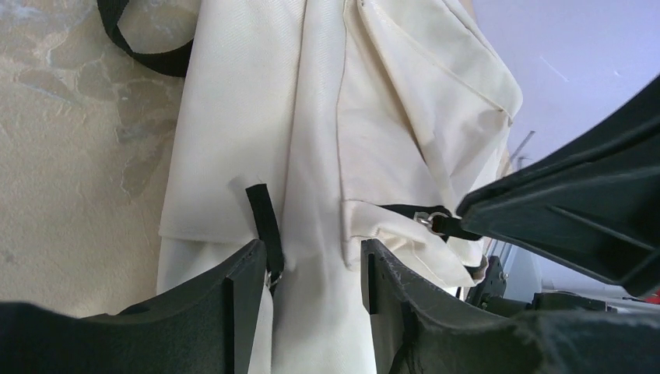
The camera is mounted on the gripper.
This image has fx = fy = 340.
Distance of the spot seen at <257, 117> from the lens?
approximately 18 centimeters
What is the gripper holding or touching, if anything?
Cream fabric with black straps
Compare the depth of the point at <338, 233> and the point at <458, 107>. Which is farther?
the point at <458, 107>
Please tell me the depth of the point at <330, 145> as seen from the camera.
approximately 18 centimeters
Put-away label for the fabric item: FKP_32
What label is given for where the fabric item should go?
FKP_32
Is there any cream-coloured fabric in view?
Yes
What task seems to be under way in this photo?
Handling a cream fabric item
